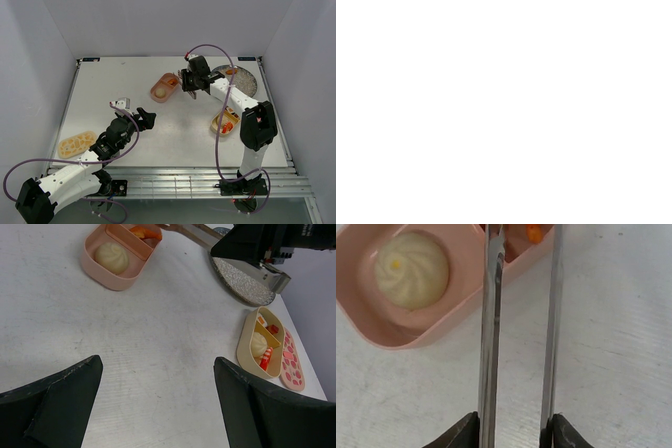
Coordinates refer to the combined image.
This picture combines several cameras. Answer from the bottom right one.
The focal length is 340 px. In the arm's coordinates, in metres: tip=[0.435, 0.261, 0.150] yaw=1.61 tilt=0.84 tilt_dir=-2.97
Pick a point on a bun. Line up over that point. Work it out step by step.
Bun: pixel (410, 257)
Going straight down, the gripper lands at: (545, 396)
Offset right in the picture: about -0.096 m
Offset up in the picture: about 0.104 m
Picture right, in the arm's axes = (cos(yaw), sin(yaw)) = (cos(1.61), sin(1.61)) = (-0.039, 0.999)
Picture up, in the arm's axes = (-sin(yaw), cos(yaw)) = (-0.999, -0.039)
Move = offset right * picture right + offset up * picture up = -0.096 * (-0.039, 0.999) + 0.104 * (-0.999, -0.039) = (-0.100, -0.100) m
Target = tip + move = (0.435, 0.261) + (-0.100, -0.100) = (0.335, 0.161) m
Length of the move = sqrt((-0.100)^2 + (-0.100)^2) = 0.141 m
Lined up to begin with (within 0.02 m)? 0.141 >= 0.02, so no
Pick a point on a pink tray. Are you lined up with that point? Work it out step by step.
Pink tray: pixel (357, 251)
Going straight down, the gripper lands at: (545, 396)
Offset right in the picture: about -0.152 m
Offset up in the picture: about 0.115 m
Picture right, in the arm's axes = (cos(yaw), sin(yaw)) = (cos(1.61), sin(1.61)) = (-0.039, 0.999)
Picture up, in the arm's axes = (-sin(yaw), cos(yaw)) = (-0.999, -0.039)
Move = offset right * picture right + offset up * picture up = -0.152 * (-0.039, 0.999) + 0.115 * (-0.999, -0.039) = (-0.109, -0.156) m
Target = tip + move = (0.435, 0.261) + (-0.109, -0.156) = (0.326, 0.105) m
Length of the move = sqrt((-0.109)^2 + (-0.156)^2) = 0.190 m
Lined up (within 0.02 m)? 0.190 >= 0.02, so no
